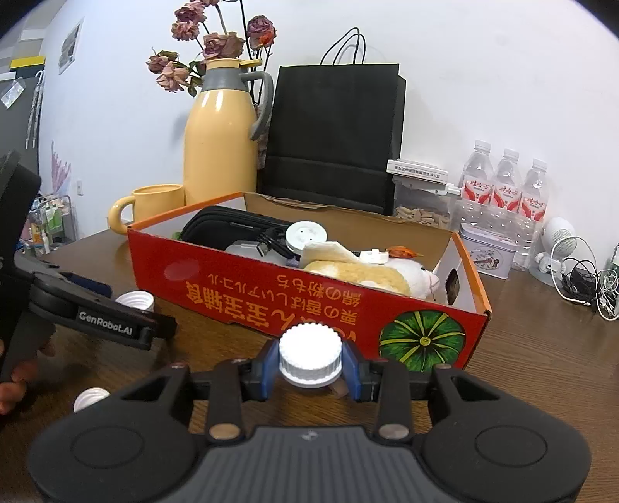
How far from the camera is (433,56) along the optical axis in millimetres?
422

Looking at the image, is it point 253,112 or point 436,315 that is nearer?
point 436,315

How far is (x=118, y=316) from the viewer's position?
154 mm

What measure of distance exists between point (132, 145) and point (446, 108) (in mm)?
1054

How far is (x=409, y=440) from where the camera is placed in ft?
0.18

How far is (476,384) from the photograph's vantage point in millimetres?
73

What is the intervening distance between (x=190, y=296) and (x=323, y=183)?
1.192 ft

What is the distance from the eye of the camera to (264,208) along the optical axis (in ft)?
1.45

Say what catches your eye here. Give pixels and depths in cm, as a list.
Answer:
- red cardboard box (271, 302): 21.4 cm
- black paper bag (333, 136): 48.3 cm
- tin (488, 255): 41.4 cm

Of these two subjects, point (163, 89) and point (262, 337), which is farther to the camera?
point (163, 89)

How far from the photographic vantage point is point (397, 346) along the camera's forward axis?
0.19 m

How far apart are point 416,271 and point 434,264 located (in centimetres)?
14.6

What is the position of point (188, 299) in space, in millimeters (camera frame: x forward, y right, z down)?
(250, -113, 19)

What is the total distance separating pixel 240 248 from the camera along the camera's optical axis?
0.939 ft

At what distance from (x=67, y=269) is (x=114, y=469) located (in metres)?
0.43

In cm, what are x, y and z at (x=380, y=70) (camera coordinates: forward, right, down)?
(39.3, 12.1, -36.3)

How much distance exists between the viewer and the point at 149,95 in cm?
74.6

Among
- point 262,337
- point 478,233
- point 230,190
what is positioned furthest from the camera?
point 230,190
